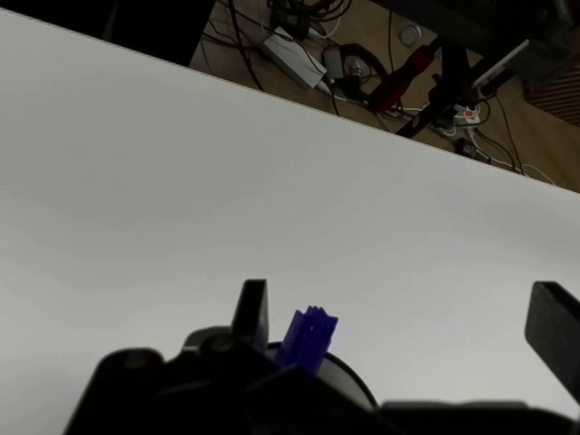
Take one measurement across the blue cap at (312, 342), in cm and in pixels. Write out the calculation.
Real size ≈ 1.7 cm
Edges: (287, 331), (327, 349)
Size in pixels = √((327 - 287)² + (349 - 331)²) = 44 px
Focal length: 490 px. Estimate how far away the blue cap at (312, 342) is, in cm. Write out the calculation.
Distance from the camera = focal length · real size / size in pixels = 490 · 1.7 / 44 = 18.9 cm
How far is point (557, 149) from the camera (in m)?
1.999
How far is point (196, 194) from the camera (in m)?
0.308
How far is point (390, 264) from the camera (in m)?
0.364
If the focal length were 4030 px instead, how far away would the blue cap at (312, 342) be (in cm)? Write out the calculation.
Distance from the camera = focal length · real size / size in pixels = 4030 · 1.7 / 44 = 155.7 cm
